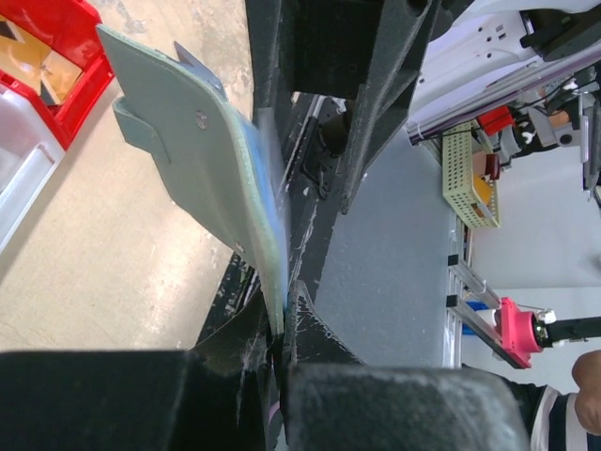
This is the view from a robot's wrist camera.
So is point (516, 22) further from the camera than 20 centimetres, would you say? (yes/no)

Yes

How far into the scene is point (293, 272), counting from the camera in cm? No need to be exact. Don't use digits.

Fifty-three centimetres

Determine the distance from point (475, 220) to point (170, 28). (Unit: cm) No need to be exact. Don't use digits.

Eighty-eight centimetres

Checking: how far is point (475, 220) from my camera right now in cm? No need to be exact. Don't use digits.

One hundred one centimetres

So how far away from us is point (369, 403) in this picture in cm? No need to be exact. Don't use digits.

Three centimetres

Distance of point (516, 22) relative to point (369, 403) in cm? No need to be exact. Don't use digits.

Fifty-two centimetres

distance camera point (170, 28)
(Unit: cm) No need to be exact. Don't use digits.

Forty-nine centimetres

Range to point (410, 193) in cm? No need to be exact. Don't use digits.

Eighty-six centimetres

